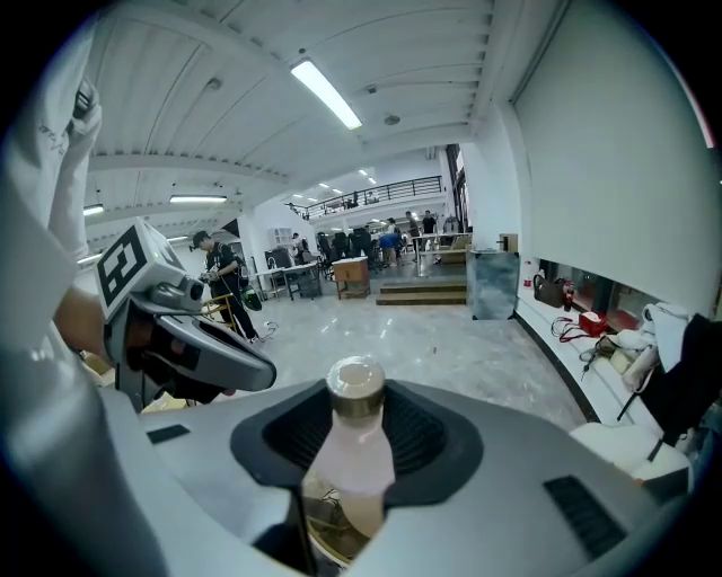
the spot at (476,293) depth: 1.73 metres
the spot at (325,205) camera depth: 4.58 metres
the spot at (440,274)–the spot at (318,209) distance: 3.90 metres
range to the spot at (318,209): 4.73 metres
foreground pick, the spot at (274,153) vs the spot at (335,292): the spot at (274,153)
